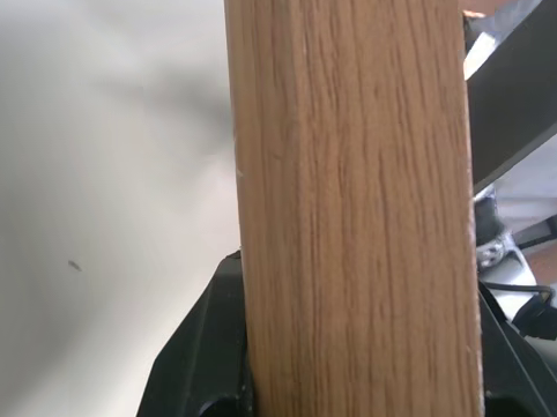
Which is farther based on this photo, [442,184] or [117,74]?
[117,74]

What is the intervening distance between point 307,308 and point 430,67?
0.115 feet

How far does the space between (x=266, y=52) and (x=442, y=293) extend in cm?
3.9

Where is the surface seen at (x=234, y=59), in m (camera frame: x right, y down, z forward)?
(-0.006, -0.022, 0.067)

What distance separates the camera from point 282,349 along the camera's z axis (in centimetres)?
5.8

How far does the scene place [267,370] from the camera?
60 mm

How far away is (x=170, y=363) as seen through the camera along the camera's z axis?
6.5cm

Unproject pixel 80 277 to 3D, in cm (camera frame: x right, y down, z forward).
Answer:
(-8.5, 3.0, 19.6)

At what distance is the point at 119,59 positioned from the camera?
0.265 metres

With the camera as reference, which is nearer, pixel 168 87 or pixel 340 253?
pixel 340 253

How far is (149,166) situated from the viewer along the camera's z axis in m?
0.255

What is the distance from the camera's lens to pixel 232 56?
0.220 ft

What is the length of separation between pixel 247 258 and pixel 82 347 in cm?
15.0

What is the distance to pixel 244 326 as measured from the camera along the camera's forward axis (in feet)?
0.230

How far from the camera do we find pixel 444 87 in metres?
0.059

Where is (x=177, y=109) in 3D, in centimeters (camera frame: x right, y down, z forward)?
(-6.3, -6.3, 29.0)

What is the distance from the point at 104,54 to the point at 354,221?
24.3cm

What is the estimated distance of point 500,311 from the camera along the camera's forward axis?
0.249ft

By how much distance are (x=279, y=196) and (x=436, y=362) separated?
2.9 cm

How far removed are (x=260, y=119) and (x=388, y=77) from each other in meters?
0.018

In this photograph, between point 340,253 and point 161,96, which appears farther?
point 161,96
